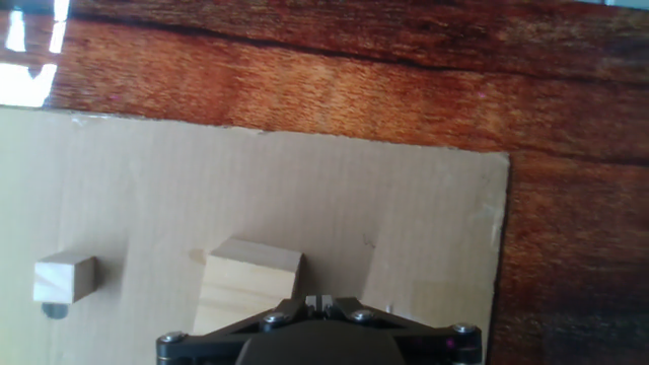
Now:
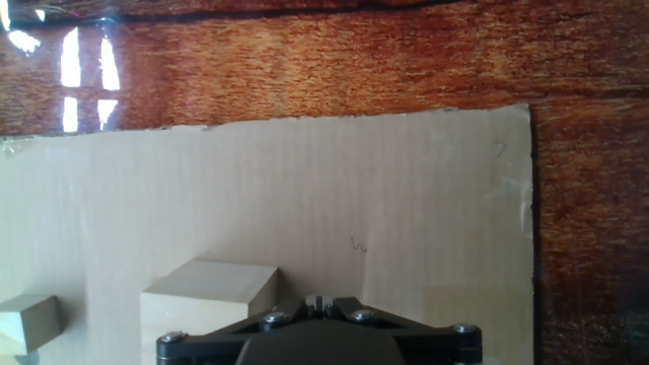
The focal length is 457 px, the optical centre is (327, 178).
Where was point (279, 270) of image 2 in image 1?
[303, 255]
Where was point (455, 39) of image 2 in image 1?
[464, 97]
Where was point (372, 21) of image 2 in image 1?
[405, 73]
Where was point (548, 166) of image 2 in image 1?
[515, 200]
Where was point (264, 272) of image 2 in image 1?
[293, 254]
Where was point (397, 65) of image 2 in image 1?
[418, 109]
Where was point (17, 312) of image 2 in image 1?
[70, 265]
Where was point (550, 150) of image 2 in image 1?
[519, 189]
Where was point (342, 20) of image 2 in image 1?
[382, 68]
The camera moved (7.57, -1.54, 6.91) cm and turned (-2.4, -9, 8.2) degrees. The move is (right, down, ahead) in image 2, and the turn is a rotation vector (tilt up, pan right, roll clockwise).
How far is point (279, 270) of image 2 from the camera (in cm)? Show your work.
Same point in image 1: (303, 255)
Lens distortion: small
Without the rotation = (303, 255) rotated by (2.4, 9, -8.2) degrees = (385, 233)
Disparity in x = 385 - 279 = 106 px
Pixels from centre = 385 - 327 = 58 px
Depth = (focal length * move right - pixels from centre * move ahead) / disparity = (457 * 7.57 - 58 * 6.91) / 106 = (3459.49 - 400.78) / 106 = 3058.71 / 106 = 28.9 cm
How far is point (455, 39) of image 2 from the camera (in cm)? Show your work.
Same point in image 1: (464, 97)
Lens distortion: small
Without the rotation = (464, 97) rotated by (2.4, 9, -8.2) degrees = (533, 46)
Disparity in x = 533 - 455 = 78 px
Pixels from centre = 533 - 327 = 206 px
Depth = (focal length * move right - pixels from centre * move ahead) / disparity = (457 * 7.57 - 206 * 6.91) / 78 = (3459.49 - 1423.46) / 78 = 2036.03 / 78 = 26.1 cm
